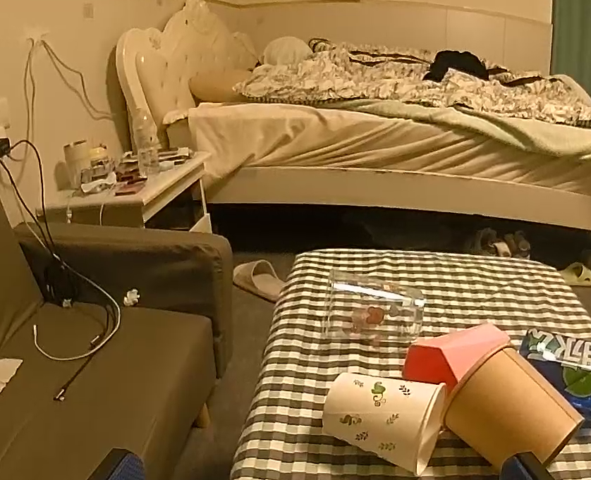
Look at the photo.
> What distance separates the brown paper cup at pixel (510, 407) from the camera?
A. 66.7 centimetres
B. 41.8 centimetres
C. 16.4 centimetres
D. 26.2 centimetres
D
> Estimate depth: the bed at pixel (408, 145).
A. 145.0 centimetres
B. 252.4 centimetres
A
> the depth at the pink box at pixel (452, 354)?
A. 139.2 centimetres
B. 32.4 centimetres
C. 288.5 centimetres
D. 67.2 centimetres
B
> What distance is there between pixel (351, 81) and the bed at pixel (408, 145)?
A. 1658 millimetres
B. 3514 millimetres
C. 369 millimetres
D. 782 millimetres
C
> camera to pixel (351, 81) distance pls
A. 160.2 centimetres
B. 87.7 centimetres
A
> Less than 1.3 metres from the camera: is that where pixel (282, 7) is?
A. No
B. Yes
A
